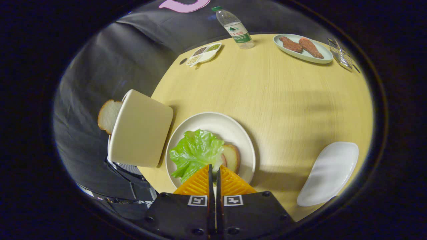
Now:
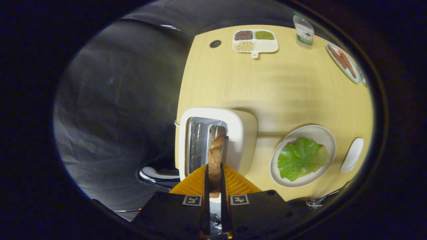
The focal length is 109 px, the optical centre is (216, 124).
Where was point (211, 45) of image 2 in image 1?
[181, 62]
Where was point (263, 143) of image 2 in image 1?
hidden
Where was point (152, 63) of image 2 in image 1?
[143, 74]
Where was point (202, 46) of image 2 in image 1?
[176, 64]
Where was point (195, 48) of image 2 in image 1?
[171, 67]
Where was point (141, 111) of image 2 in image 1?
hidden
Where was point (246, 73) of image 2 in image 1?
[185, 80]
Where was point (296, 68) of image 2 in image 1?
[223, 68]
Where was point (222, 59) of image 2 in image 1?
[179, 72]
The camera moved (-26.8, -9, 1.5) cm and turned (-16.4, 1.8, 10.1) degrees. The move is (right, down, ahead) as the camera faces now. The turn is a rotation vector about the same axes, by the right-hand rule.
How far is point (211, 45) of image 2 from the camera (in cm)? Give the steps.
Same point in image 1: (181, 62)
Lens distortion: too large to triangulate
Depth ≈ 35.4 cm
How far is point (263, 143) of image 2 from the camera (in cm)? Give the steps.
Same point in image 1: hidden, so can't triangulate
Depth ≈ 28.9 cm
